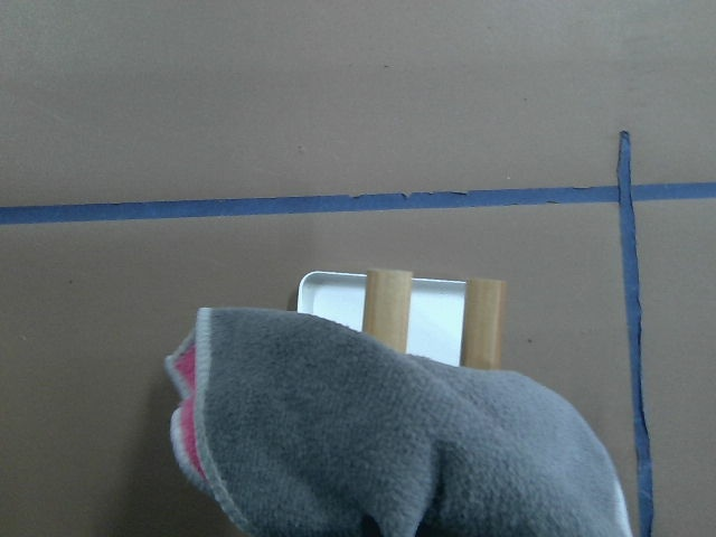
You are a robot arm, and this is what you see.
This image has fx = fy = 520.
What is the true 3D distance from the surface at <434, 250> to the surface at <27, 254>? 234 mm.
How far into the scene is the surface at <163, 219>, counting from the camera? 300 mm.
How far would I have to move to get from the surface at <279, 96> to the surface at <212, 25> in a straight line? 58 mm.
How far away from the viewer does the surface at <434, 250> sit? 309 mm.
